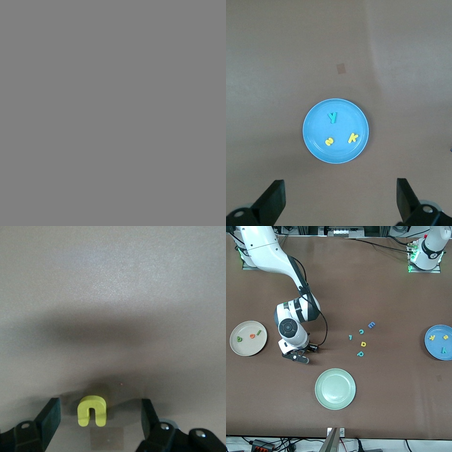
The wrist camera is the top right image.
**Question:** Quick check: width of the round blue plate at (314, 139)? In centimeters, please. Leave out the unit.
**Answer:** 20

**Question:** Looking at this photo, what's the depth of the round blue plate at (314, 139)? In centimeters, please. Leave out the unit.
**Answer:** 58

